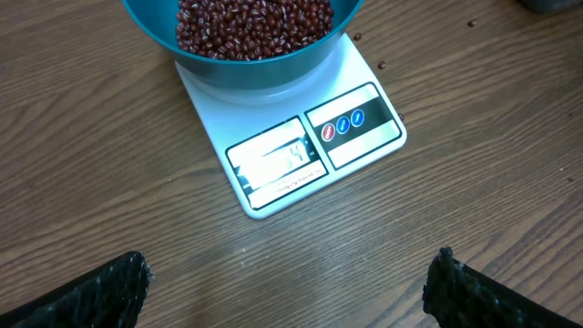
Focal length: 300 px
Operator: how far do the fingers have to go forward to get to the scale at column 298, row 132
Tell me briefly.
Robot: Approximately 16.1 centimetres.
Operator: how far do the fingers have to go forward to get to the blue bowl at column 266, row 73
Tell me briefly.
Robot: Approximately 12.4 centimetres.
Operator: Need to align with the blue bowl: what's my horizontal and vertical correction? Answer in a sentence.
Robot: I'd say 1.6 centimetres left and 4.2 centimetres up.
Operator: Could you tell me how far to the left or right the scale is from the fingers? Tell me briefly.
Robot: 0.5 centimetres right to line up with the scale.
